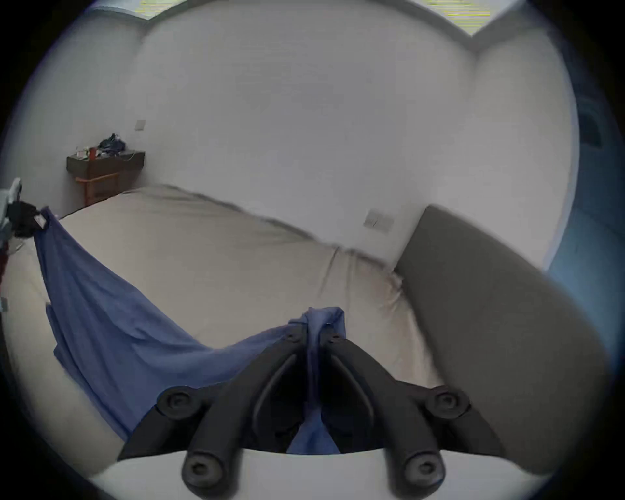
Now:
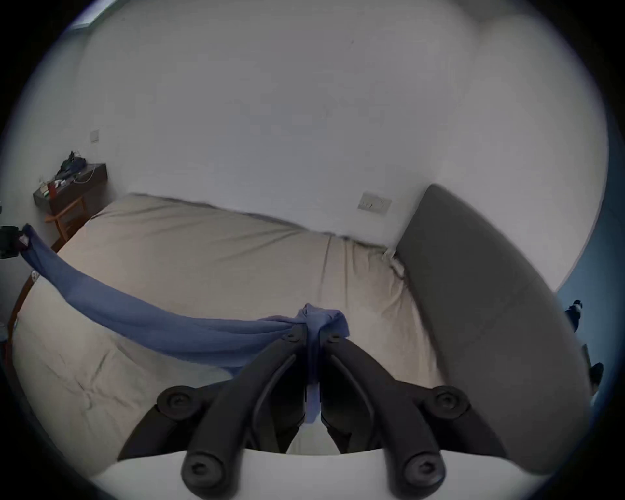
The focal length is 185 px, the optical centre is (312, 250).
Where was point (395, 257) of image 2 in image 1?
[394, 271]
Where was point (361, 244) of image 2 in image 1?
[364, 258]
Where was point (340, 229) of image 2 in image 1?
[347, 243]
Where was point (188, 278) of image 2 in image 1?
[210, 249]
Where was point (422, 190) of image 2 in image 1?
[421, 210]
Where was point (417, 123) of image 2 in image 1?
[416, 153]
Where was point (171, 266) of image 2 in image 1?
[195, 238]
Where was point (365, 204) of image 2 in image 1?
[371, 221]
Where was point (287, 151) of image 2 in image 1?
[308, 169]
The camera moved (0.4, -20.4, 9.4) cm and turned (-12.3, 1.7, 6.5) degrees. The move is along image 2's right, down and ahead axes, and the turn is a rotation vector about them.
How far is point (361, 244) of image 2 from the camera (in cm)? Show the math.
Same point in image 1: (364, 258)
Lens distortion: small
Corrected for the turn = (364, 258) rotated by (12.3, -1.7, -6.5) degrees = (357, 212)
Disparity in y = 212 - 244 = -32 px
Pixels from centre = 212 - 250 = -38 px
Depth = (focal length · move down - pixels from centre · move ahead) / disparity = (185 · (-20.4) - (-38) · 9.4) / (-32) = (-3774 - (-357.2)) / (-32) = -3416.8 / (-32) = 106.8 cm
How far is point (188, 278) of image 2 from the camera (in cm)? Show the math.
Same point in image 1: (210, 249)
Lens distortion: too large to triangulate
Estimated depth ≈ 57.8 cm
